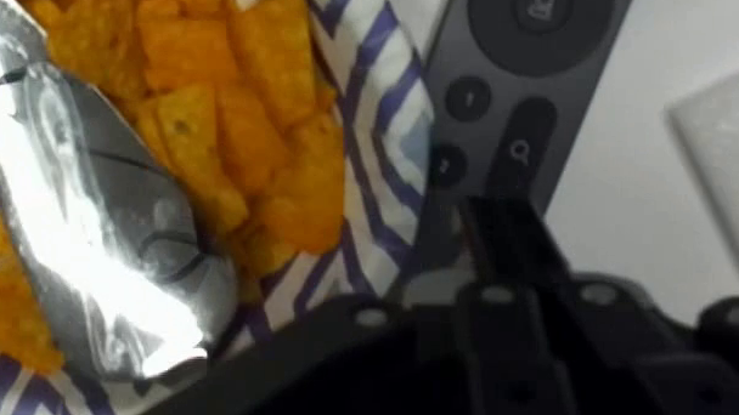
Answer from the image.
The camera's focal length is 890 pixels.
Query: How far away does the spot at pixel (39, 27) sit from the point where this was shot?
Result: Depth: 208 millimeters.
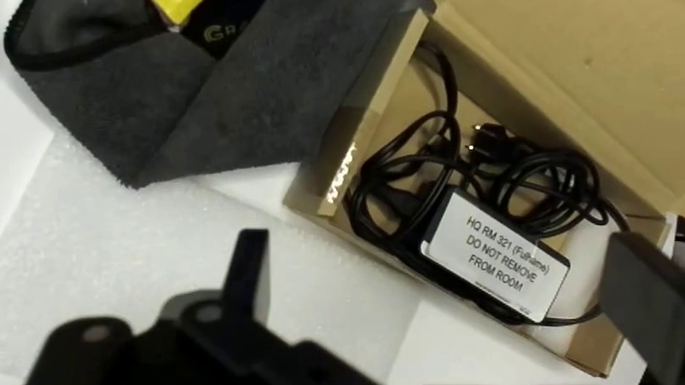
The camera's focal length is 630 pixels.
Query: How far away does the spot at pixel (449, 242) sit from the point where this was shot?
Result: Depth: 364 millimeters.
